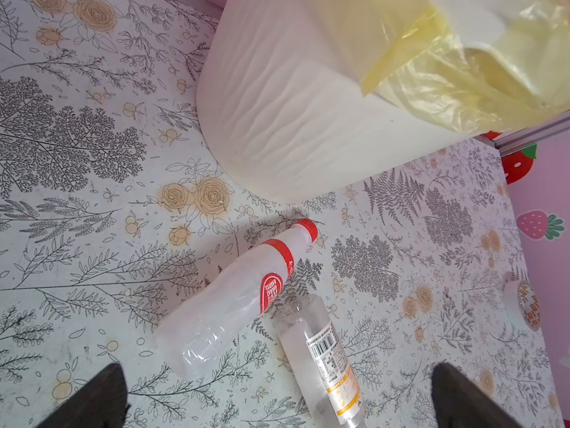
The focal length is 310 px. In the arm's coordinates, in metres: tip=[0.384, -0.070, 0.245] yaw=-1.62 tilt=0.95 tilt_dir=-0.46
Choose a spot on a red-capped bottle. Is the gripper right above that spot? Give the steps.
Red-capped bottle: at (234, 304)
Going straight down, the gripper lands at: (149, 351)
Offset right in the image ≈ 0.056 m
Offset up in the image ≈ 0.036 m
Image right, in the arm's axes = (cos(yaw), sin(yaw)) = (cos(-1.62), sin(-1.62)) = (-0.049, -0.999)
Image up, in the arm's axes = (-sin(yaw), cos(yaw)) = (0.999, -0.049)
Move = offset right * image right + offset up * image up = 0.056 * (-0.049, -0.999) + 0.036 * (0.999, -0.049) = (0.033, -0.058) m
Target = tip + move = (0.384, -0.070) + (0.033, -0.058) = (0.417, -0.128) m
Distance to move = sqrt(0.033^2 + (-0.058)^2) = 0.067 m
Lined up (within 0.02 m)? 0.067 >= 0.02, so no
